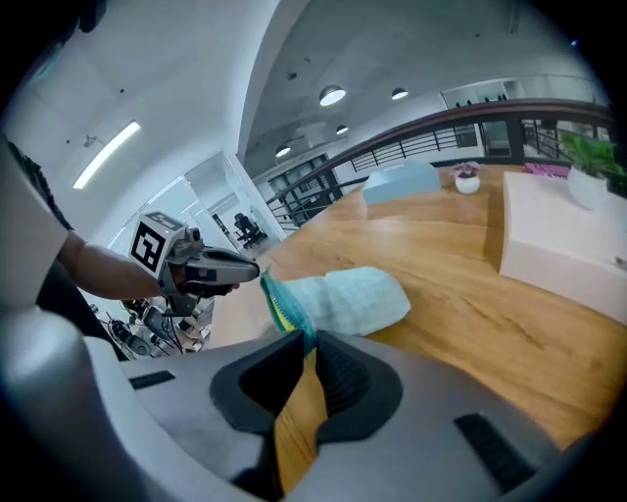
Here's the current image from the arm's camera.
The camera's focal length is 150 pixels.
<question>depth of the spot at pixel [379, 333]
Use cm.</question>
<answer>15.1 cm</answer>
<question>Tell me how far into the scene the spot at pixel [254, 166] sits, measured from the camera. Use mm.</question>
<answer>4349 mm</answer>
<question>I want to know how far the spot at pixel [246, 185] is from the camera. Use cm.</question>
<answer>254.1 cm</answer>
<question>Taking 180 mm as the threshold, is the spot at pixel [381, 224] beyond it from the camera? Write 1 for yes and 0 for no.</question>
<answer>1</answer>
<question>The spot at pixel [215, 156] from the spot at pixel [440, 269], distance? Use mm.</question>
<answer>3423 mm</answer>
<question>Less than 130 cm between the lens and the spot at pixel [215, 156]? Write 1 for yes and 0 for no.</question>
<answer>0</answer>
